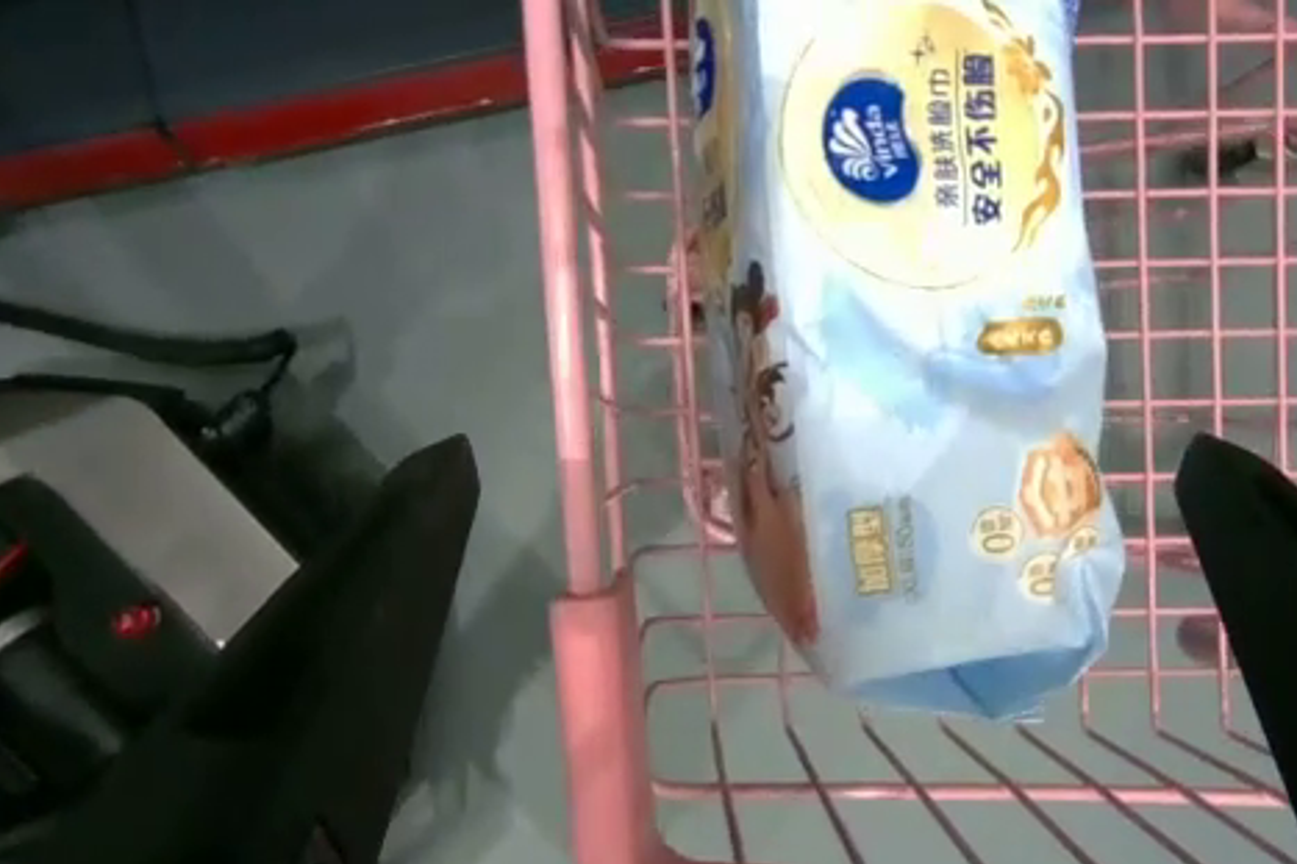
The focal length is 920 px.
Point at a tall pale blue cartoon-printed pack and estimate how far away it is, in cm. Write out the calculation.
Position in the image: (895, 240)
Opposite edges: (716, 373), (1103, 337)
Span in the image = √((1103 - 716)² + (373 - 337)²) = 389 px
Real span ≈ 8.6 cm
Depth = focal length × real span / span in the image = 920 × 8.6 / 389 = 20.3 cm
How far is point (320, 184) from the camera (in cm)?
86.8
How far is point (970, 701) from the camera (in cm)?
19.9
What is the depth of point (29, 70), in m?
0.79
